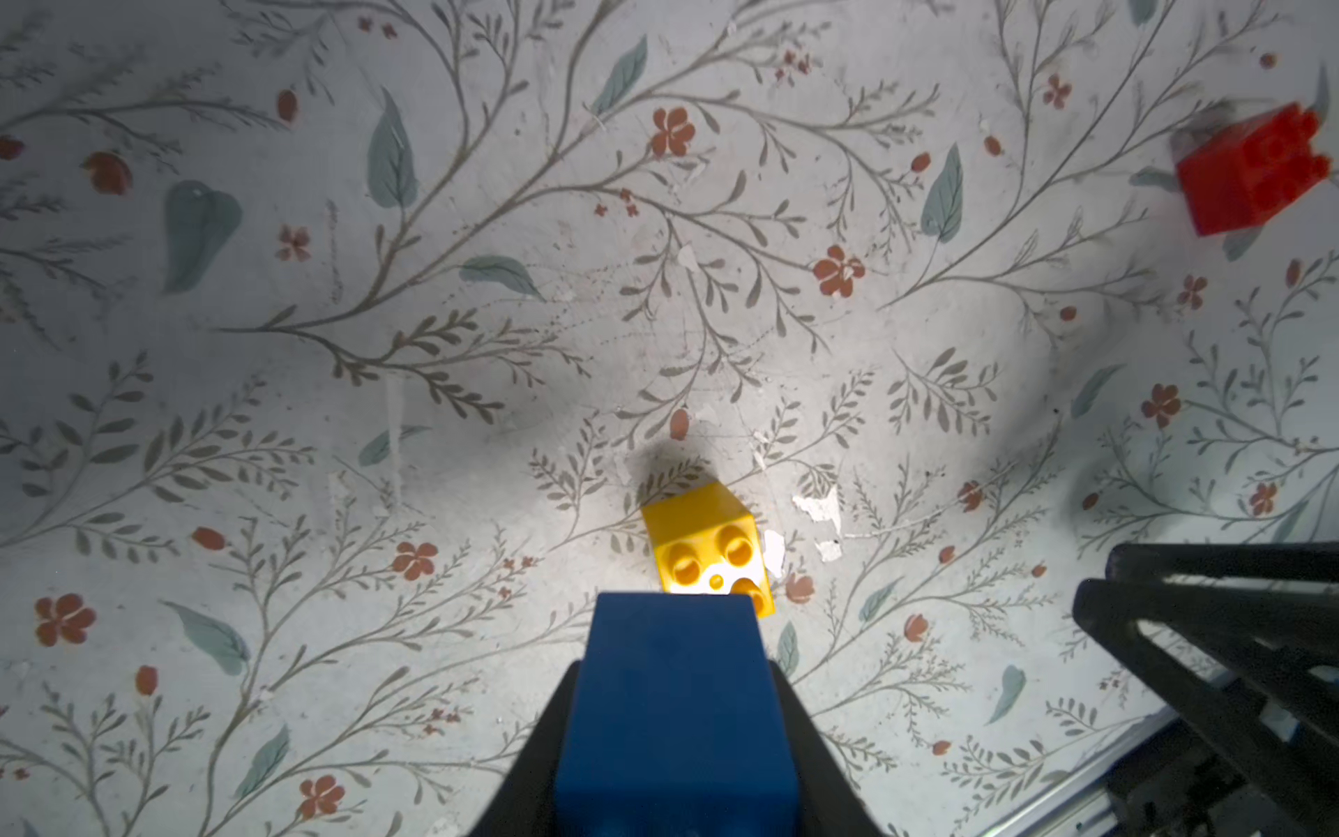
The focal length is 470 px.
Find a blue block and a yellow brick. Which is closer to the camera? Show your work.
Blue block: pixel (676, 762), depth ~ 6.2 cm
Yellow brick: pixel (699, 524), depth ~ 14.5 cm
Depths: 6.2 < 14.5
Closer: blue block
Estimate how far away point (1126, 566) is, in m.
0.18
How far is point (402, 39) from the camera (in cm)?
14.5
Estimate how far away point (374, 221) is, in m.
0.15
